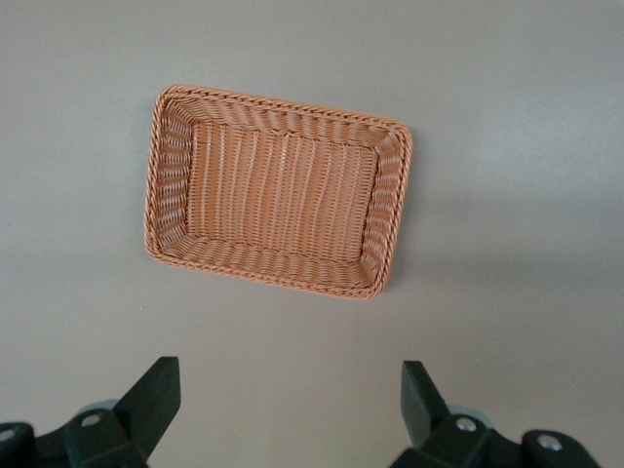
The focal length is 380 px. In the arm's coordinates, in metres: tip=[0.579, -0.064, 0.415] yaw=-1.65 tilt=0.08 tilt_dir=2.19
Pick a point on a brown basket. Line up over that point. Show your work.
Brown basket: at (280, 192)
Going straight down, the gripper lands at: (325, 241)
Offset right in the picture ≈ -0.067 m
Offset up in the picture ≈ 0.074 m
Picture right, in the arm's axes = (cos(yaw), sin(yaw)) = (cos(-1.65), sin(-1.65)) = (-0.079, -0.997)
Picture up, in the arm's axes = (-sin(yaw), cos(yaw)) = (0.997, -0.079)
Move = offset right × picture right + offset up × picture up = -0.067 × (-0.079, -0.997) + 0.074 × (0.997, -0.079) = (0.079, 0.061) m
Target = tip + move = (0.579, -0.064) + (0.079, 0.061) = (0.658, -0.003) m
Length of the move = √(0.079² + 0.061²) = 0.100 m
Already lined up (within 0.02 m)? 0.100 ≥ 0.02, so no
